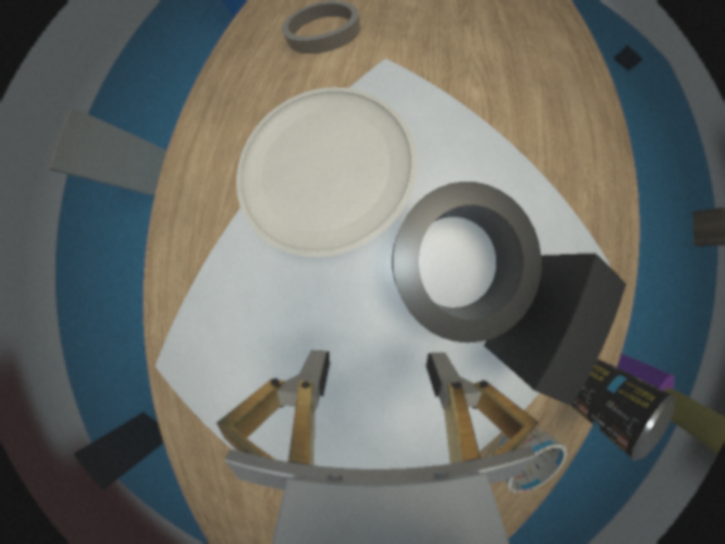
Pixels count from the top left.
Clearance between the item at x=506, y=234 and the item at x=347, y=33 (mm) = 211
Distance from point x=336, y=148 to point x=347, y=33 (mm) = 152
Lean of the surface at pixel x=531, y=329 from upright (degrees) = 0
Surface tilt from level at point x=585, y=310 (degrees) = 1
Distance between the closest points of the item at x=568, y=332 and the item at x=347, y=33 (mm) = 294
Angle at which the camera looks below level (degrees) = 84
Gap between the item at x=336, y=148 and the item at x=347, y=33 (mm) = 72
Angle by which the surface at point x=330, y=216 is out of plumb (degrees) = 90
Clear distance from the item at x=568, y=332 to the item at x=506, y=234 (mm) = 5
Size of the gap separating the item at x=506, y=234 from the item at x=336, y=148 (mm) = 6
